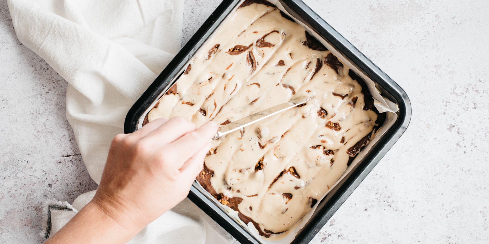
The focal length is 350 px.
the metal spatula depth (from camera) (cm) = 39.0
